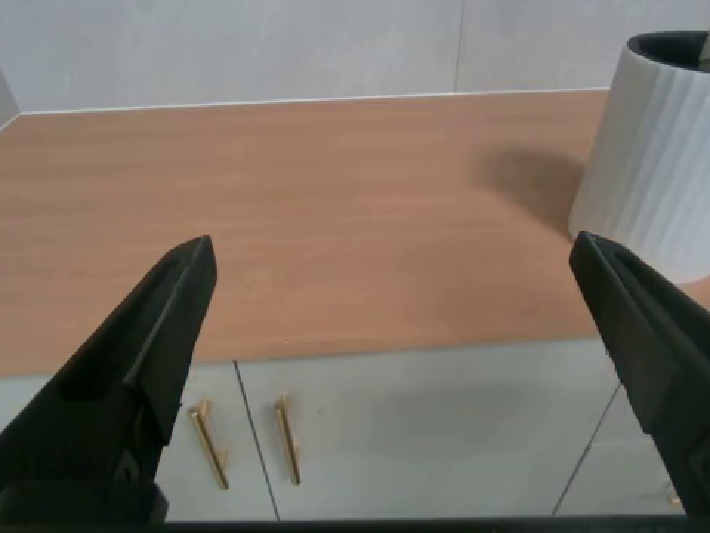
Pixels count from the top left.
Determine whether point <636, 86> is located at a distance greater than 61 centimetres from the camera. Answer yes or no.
No.

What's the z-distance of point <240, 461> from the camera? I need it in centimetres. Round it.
53 centimetres.

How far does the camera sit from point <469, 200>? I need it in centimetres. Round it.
58 centimetres.

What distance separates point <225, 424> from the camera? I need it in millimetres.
466 millimetres.

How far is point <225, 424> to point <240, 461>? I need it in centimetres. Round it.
8 centimetres.

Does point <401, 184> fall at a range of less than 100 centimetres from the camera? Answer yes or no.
Yes.

